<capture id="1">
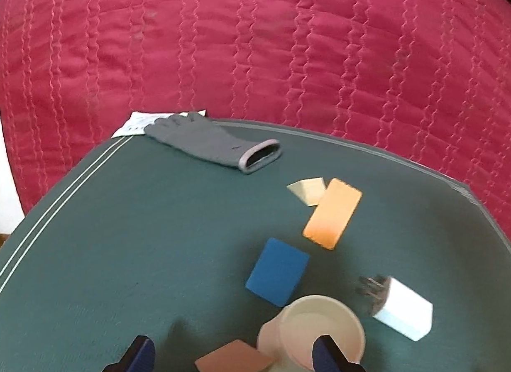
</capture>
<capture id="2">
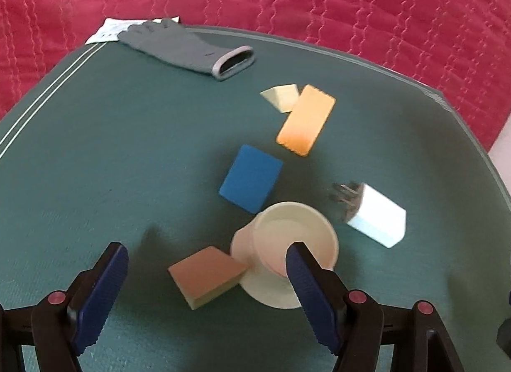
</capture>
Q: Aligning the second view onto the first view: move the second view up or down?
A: down
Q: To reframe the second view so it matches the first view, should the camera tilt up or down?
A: up
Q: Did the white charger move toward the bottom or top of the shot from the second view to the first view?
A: bottom
